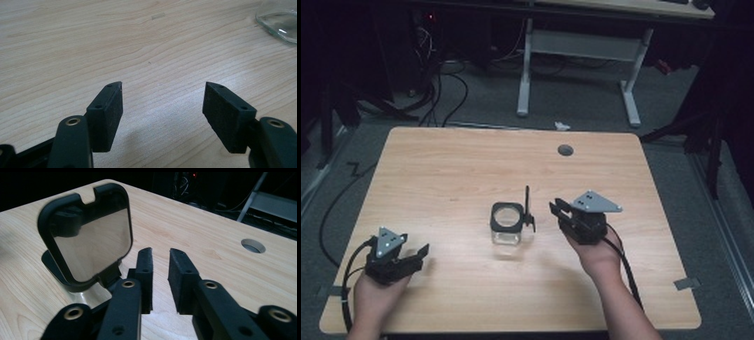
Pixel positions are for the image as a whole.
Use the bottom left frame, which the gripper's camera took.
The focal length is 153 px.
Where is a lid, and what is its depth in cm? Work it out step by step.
Pixel: (88, 238)
Edges: (48, 248), (131, 224)
Size in pixels = sqrt((131 - 48)^2 + (248 - 224)^2) = 86 px
Actual size: about 7.4 cm
Depth = focal length * actual size / size in pixels = 153 * 7.4 / 86 = 13.2 cm
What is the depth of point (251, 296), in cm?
24.4
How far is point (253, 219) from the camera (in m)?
1.706
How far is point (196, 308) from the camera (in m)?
0.074
